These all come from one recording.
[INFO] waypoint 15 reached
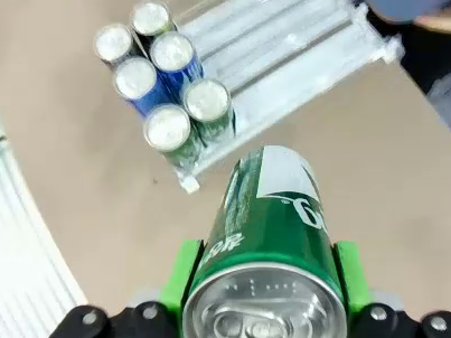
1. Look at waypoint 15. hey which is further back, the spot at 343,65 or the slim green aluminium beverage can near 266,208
The spot at 343,65
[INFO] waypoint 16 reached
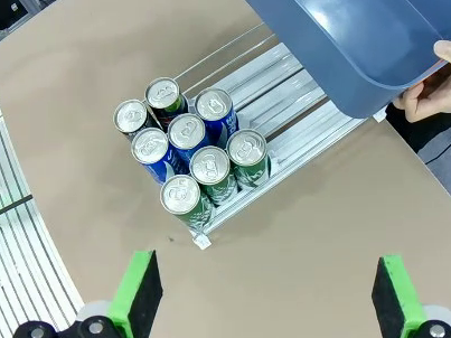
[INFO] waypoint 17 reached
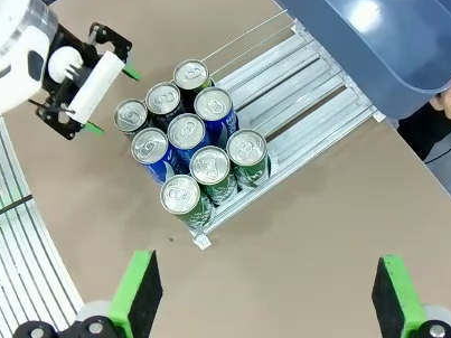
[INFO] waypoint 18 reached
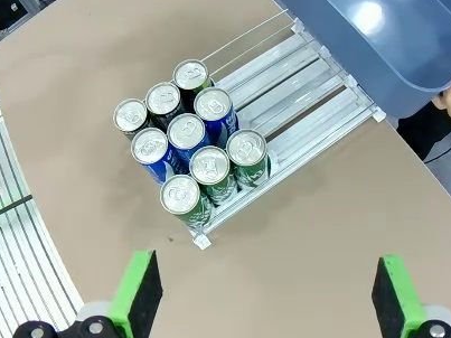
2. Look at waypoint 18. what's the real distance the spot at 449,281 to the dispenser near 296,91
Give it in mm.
Roughly 412 millimeters
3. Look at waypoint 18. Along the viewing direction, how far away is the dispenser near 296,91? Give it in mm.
Roughly 680 millimeters
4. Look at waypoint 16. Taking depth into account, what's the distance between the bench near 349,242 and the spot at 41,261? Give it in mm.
Roughly 627 millimeters
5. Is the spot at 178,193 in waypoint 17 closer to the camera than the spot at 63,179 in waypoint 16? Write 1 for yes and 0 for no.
1
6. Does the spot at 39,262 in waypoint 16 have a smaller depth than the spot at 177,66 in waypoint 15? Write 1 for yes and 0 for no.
0
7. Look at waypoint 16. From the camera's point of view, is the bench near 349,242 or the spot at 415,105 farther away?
The bench near 349,242
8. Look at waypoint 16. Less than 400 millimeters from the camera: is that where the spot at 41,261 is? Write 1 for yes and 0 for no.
0
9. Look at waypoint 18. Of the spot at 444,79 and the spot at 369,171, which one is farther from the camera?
The spot at 369,171
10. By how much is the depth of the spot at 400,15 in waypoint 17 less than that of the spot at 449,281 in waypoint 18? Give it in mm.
86 millimeters
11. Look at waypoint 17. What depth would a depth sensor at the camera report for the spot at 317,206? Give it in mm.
Roughly 621 millimeters
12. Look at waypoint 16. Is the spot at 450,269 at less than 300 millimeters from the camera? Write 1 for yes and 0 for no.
0
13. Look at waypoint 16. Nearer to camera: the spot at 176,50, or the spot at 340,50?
The spot at 340,50
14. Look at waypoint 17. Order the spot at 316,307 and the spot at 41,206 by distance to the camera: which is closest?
The spot at 316,307
